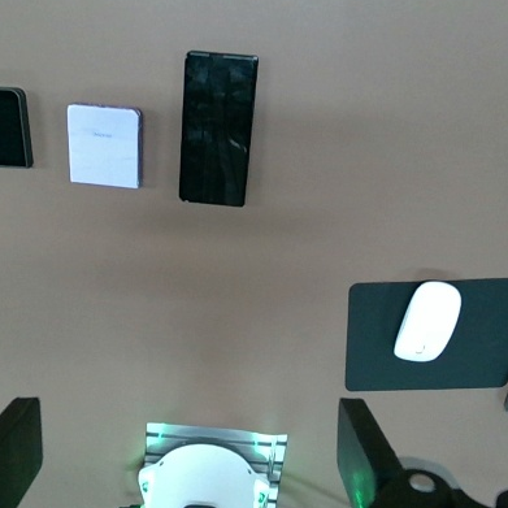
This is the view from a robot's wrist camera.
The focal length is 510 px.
**What's the left/right, up/down, in/out move that gets the jaws onto the phone seen at x=220, y=81? Roughly is fine. Answer in a sentence.**
It needs 1 cm right, 17 cm up and 35 cm forward.

